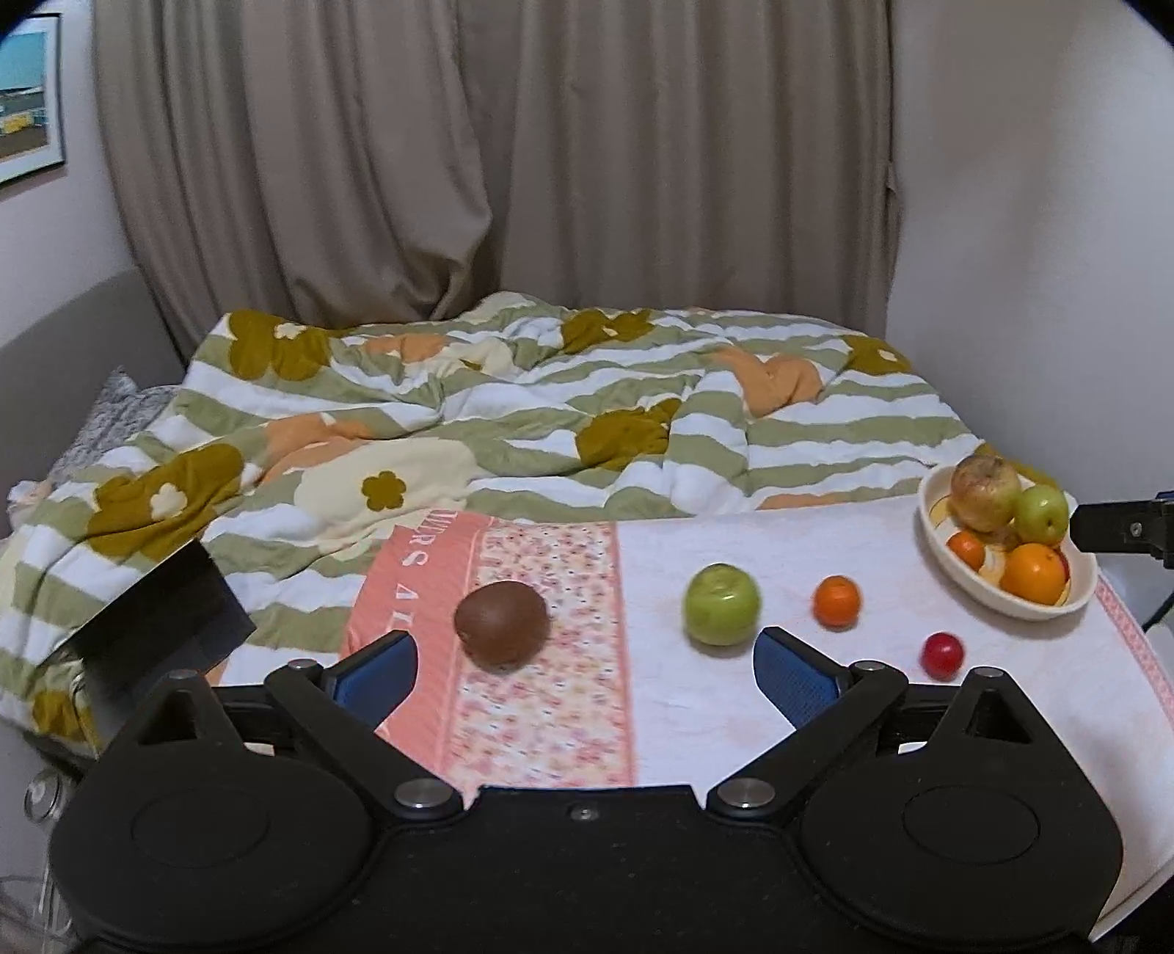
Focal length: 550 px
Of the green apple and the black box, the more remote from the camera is the black box.
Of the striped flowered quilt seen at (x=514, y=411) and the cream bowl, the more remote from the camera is the striped flowered quilt.
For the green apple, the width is 5.1 cm.
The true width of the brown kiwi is 6.0 cm.
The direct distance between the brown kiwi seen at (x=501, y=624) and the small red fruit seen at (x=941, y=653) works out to 29.5 cm.
